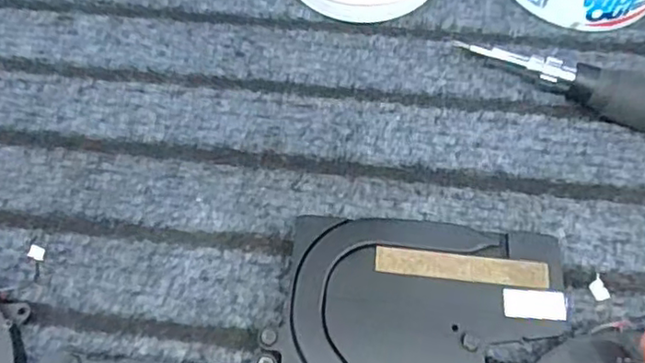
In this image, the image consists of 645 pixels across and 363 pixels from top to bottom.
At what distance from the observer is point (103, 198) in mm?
243

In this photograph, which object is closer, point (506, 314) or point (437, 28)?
point (506, 314)

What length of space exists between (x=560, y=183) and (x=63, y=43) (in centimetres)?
22.4

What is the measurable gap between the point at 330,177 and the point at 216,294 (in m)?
0.06

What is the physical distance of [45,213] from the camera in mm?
241

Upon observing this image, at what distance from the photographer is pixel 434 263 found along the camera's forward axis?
0.733 feet

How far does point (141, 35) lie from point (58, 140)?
6.2 cm

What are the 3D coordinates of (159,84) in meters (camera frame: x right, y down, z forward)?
(-0.072, -0.043, 0.266)

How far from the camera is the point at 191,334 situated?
223mm

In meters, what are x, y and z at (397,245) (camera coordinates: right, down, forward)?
(0.027, 0.023, 0.227)

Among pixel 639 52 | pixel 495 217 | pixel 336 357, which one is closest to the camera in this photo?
pixel 336 357

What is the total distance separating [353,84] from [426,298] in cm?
9.8

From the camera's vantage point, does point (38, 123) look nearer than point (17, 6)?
Yes

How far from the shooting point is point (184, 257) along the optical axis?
0.771ft

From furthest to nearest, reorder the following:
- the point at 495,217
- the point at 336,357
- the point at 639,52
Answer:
the point at 639,52 → the point at 495,217 → the point at 336,357

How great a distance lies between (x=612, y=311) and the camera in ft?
0.74

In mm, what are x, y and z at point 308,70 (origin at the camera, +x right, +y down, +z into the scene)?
(-6, -49, 270)

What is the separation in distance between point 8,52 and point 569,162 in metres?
0.25

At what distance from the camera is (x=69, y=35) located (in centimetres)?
27.6

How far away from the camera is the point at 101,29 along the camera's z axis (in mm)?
278

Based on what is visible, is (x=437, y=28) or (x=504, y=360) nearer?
(x=504, y=360)

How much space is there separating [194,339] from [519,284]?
11.7cm

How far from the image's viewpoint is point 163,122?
0.26m
